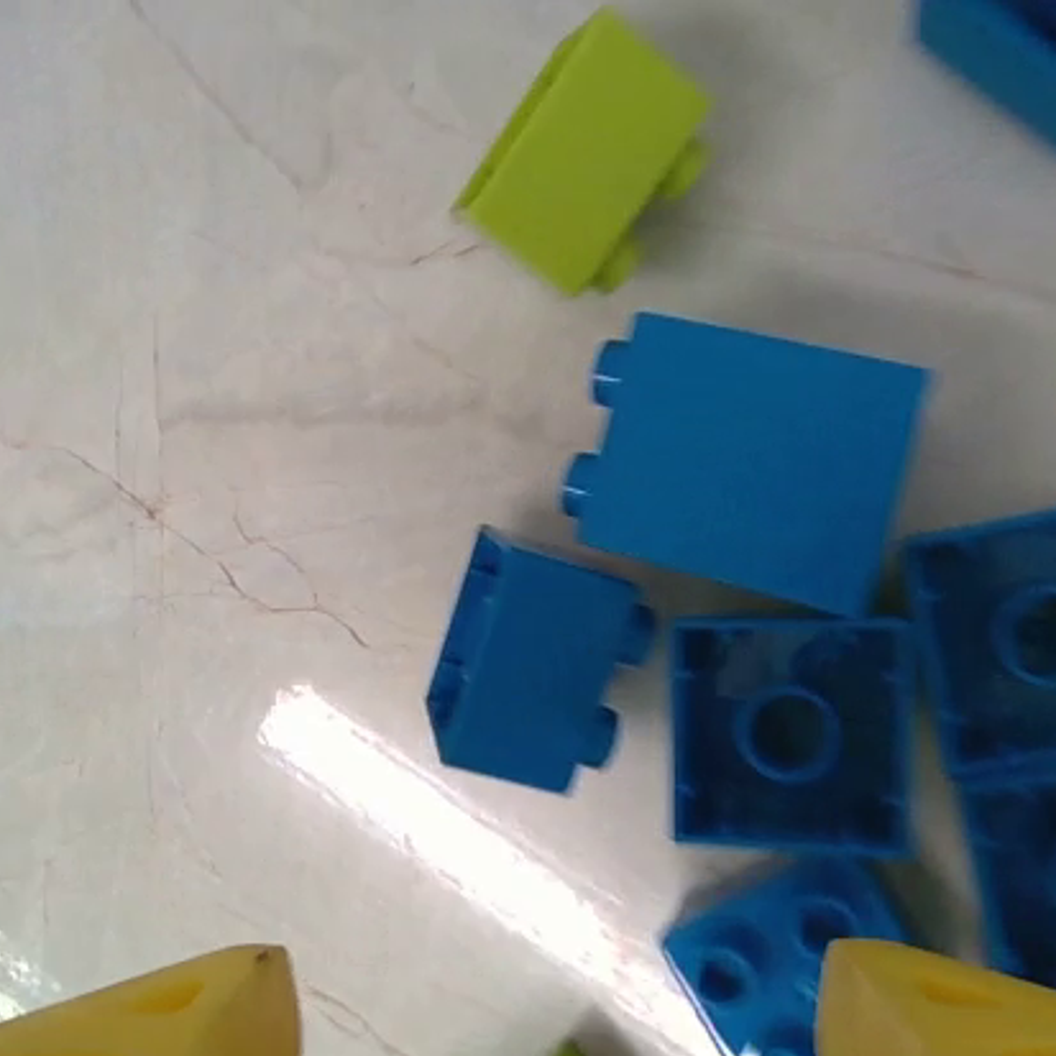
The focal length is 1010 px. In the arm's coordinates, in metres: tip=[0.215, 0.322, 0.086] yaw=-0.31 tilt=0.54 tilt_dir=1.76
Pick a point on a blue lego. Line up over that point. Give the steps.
Blue lego: pixel (747, 471)
Going straight down, the gripper lands at: (682, 836)
Error right in the image: about 0.015 m
Error up in the image: about 0.054 m
Image right, in the arm's axes = (cos(yaw), sin(yaw)) = (cos(-0.31), sin(-0.31)) = (0.952, -0.305)
Image up, in the arm's axes = (-sin(yaw), cos(yaw)) = (0.305, 0.952)
Move = error right * image right + error up * image up = 0.015 * (0.952, -0.305) + 0.054 * (0.305, 0.952) = (0.031, 0.047) m
Target = tip + move = (0.215, 0.322) + (0.031, 0.047) = (0.246, 0.369) m
Distance to move = sqrt(0.031^2 + 0.047^2) = 0.056 m
Already lined up (within 0.02 m)? 0.056 >= 0.02, so no
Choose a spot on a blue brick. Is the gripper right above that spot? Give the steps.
Blue brick: pixel (788, 704)
Going straight down, the gripper lands at: (682, 836)
Error right in the image: about 0.019 m
Error up in the image: about 0.024 m
Image right, in the arm's axes = (cos(yaw), sin(yaw)) = (cos(-0.31), sin(-0.31)) = (0.952, -0.305)
Image up, in the arm's axes = (-sin(yaw), cos(yaw)) = (0.305, 0.952)
Move = error right * image right + error up * image up = 0.019 * (0.952, -0.305) + 0.024 * (0.305, 0.952) = (0.025, 0.017) m
Target = tip + move = (0.215, 0.322) + (0.025, 0.017) = (0.240, 0.339) m
Distance to move = sqrt(0.025^2 + 0.017^2) = 0.030 m
Lined up (within 0.02 m)? 0.030 >= 0.02, so no
